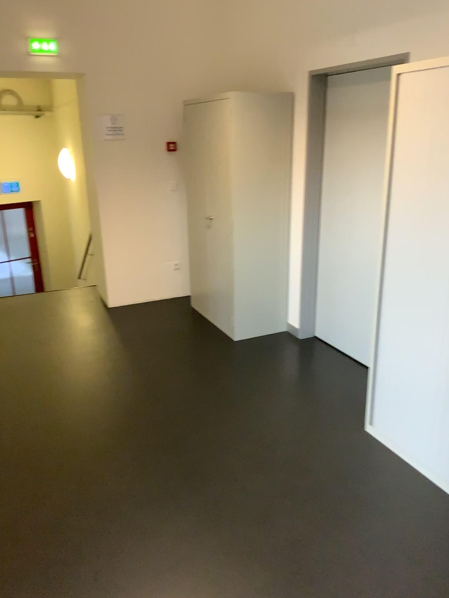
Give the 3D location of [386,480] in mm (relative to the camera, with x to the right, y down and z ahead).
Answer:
(784, 877, 2431)

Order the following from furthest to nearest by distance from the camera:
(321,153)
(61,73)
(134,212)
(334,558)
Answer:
1. (134,212)
2. (61,73)
3. (321,153)
4. (334,558)

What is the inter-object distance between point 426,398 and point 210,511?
1124 millimetres

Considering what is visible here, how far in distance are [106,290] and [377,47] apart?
10.3 ft

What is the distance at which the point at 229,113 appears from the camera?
3.58m

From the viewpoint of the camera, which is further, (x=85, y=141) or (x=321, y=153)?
(x=85, y=141)

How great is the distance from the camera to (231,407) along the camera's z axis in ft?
10.2

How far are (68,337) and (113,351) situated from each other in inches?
20.6

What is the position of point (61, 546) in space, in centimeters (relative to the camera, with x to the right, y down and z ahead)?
(-66, 101, 205)

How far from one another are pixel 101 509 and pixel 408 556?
1.30 meters

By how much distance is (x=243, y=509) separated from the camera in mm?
2256

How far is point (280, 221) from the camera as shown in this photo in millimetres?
3984

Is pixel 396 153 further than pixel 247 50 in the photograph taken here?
No

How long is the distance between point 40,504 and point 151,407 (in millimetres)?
938

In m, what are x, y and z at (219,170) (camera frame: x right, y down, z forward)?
(-0.04, -0.99, 3.83)

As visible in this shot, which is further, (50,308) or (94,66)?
(50,308)

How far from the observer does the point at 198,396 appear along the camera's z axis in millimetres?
3248

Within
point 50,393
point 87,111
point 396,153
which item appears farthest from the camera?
point 87,111

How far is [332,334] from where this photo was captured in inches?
155

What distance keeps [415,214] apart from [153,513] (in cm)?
177

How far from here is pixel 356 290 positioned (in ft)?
11.8

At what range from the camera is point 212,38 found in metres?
4.64

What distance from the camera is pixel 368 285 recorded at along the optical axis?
3.44 meters
